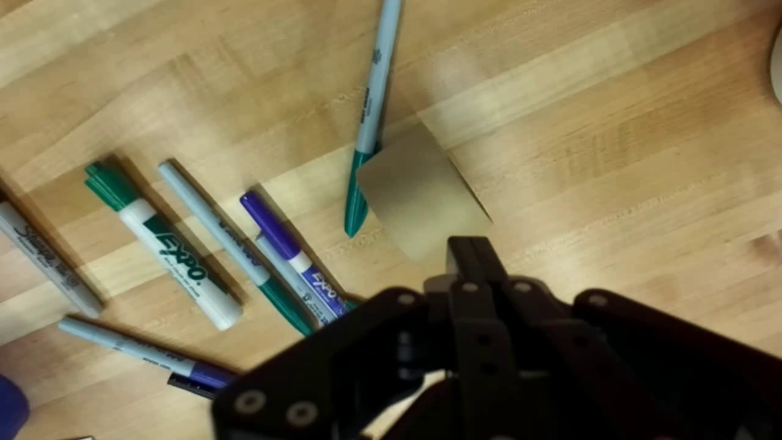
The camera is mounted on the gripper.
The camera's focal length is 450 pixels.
> length the green Expo marker near (110, 184) please
(in mm) Roughly is fine.
120 millimetres.
> The green Expo marker near (110, 184) is how far from the camera, in mm? Roughly is fine.
247 millimetres.
> I'm about to grab the green Expo marker near (110, 184). How wide is it, in mm? Roughly is fine.
16 millimetres.
